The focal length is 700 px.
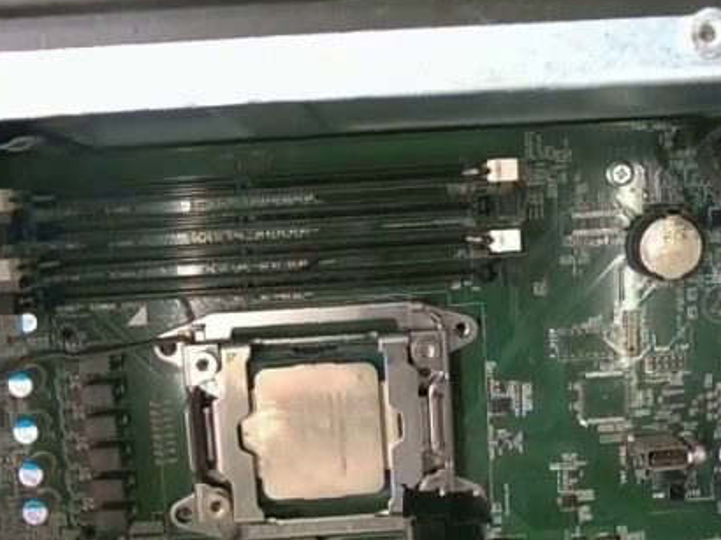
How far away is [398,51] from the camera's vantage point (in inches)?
2.77

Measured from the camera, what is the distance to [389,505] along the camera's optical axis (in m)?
0.227

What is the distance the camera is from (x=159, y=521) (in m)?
0.237

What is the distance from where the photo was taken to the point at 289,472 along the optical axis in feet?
0.740

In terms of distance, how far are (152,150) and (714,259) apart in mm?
185

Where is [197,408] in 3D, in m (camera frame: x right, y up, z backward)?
(-0.052, -0.044, -0.228)

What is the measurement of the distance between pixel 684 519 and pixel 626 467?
0.093 feet

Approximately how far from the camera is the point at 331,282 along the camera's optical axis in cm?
22.5

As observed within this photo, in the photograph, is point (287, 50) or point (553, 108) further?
point (553, 108)

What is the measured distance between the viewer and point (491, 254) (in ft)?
0.715

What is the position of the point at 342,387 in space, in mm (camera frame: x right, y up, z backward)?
(-6, -37, -222)

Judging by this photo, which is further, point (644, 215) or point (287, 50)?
point (644, 215)

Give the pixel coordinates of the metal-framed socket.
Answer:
(213, 430)

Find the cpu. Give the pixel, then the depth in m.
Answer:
[312, 431], 0.223 m

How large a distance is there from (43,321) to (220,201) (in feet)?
0.227

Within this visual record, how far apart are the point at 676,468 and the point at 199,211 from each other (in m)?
0.173

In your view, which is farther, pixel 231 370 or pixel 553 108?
pixel 231 370

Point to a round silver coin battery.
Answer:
(662, 247)

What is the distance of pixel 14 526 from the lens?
0.239 metres

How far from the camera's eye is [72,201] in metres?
0.224
